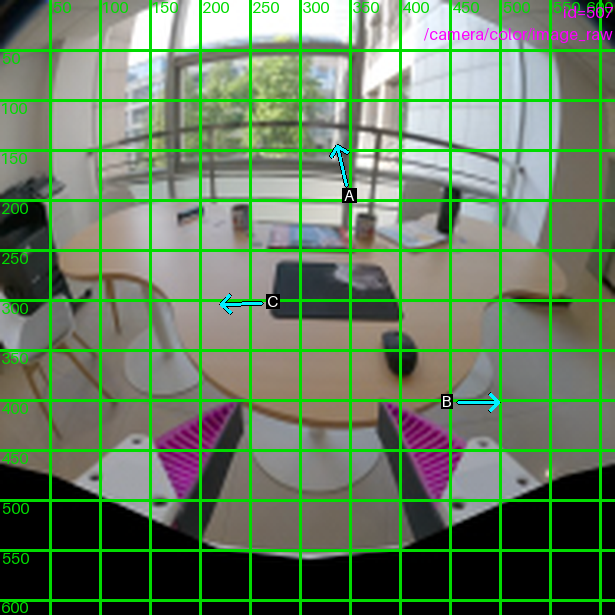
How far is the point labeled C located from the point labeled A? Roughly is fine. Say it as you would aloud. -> One hundred eighty-seven centimetres.
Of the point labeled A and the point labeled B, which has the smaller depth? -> The point labeled B.
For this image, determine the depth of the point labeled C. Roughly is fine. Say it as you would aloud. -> Sixty-four centimetres.
